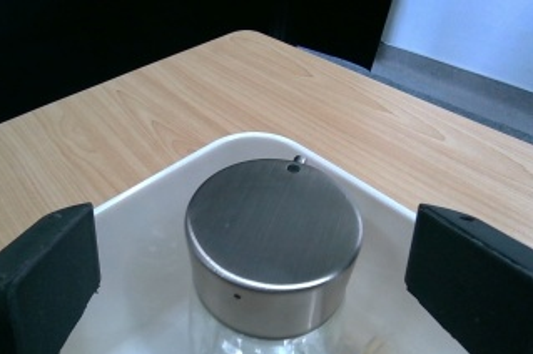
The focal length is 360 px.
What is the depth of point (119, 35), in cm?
106.0
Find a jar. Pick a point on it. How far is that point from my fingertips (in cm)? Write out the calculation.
Where the fingertips would meet: pixel (248, 228), depth ≈ 11.2 cm
Jar: pixel (273, 219), depth ≈ 10.2 cm
Forward = object depth - fingertip depth = 10.2 - 11.2 = -1.0 cm
Right of the fingertips ≈ 0.6 cm
Down from the fingertips ≈ -0.3 cm
Total distance = sqrt(forward^2 + right^2 + down^2) = sqrt((-1.0)^2 + 0.6^2 + (-0.3)^2) = 1.2 cm
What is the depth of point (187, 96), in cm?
36.1
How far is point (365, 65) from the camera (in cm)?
122.1
